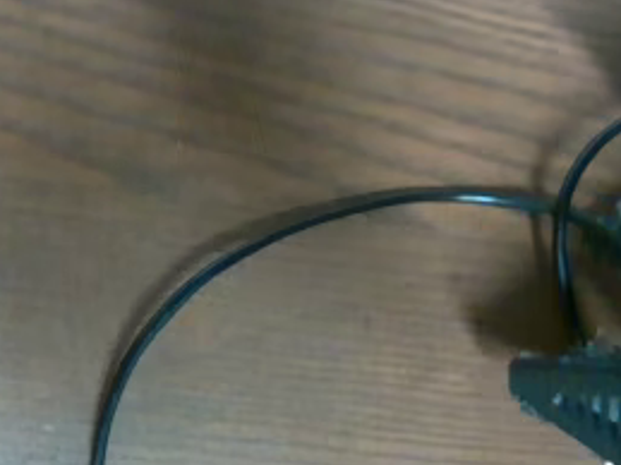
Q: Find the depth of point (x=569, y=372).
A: 23.8 centimetres
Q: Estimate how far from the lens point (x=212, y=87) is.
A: 28.4 centimetres
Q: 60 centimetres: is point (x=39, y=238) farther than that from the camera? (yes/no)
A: no
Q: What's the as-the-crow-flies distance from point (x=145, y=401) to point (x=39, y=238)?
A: 6.6 centimetres
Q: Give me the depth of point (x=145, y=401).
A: 25.4 centimetres
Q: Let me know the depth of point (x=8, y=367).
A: 24.1 centimetres
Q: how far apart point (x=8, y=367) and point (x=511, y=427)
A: 18.0 centimetres
